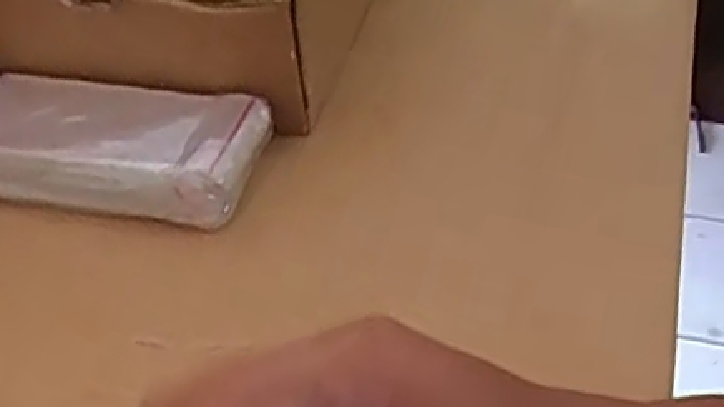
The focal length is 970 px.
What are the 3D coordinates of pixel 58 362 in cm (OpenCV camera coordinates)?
(-15.0, 7.9, 48.3)

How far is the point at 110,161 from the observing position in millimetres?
544

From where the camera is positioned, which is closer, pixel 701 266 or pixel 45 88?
pixel 45 88

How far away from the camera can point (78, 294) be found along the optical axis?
1.703 feet

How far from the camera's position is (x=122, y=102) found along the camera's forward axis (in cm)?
58.6

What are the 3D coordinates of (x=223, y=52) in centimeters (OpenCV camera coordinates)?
(-8.2, -8.9, 57.1)

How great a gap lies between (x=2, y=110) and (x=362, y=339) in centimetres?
42.1

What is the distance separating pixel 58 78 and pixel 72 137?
0.201ft

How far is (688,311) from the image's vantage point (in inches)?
63.73

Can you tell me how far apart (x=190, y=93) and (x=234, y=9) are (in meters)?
0.070

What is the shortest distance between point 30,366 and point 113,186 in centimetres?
11.6

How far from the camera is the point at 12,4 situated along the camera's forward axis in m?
0.588

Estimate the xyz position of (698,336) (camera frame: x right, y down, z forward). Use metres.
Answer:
(0.556, 0.220, 1.596)

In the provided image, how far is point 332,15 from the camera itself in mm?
919

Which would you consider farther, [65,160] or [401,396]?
[65,160]

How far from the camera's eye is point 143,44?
58.4 centimetres

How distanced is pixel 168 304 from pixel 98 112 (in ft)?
0.475

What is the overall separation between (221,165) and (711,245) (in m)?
1.379

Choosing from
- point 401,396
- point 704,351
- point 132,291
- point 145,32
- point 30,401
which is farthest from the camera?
point 704,351

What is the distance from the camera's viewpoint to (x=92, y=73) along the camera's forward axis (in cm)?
61.7

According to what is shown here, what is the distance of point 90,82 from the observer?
60.2cm

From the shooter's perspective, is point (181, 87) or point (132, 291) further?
point (181, 87)

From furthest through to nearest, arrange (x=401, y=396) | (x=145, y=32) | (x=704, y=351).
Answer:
(x=704, y=351)
(x=145, y=32)
(x=401, y=396)
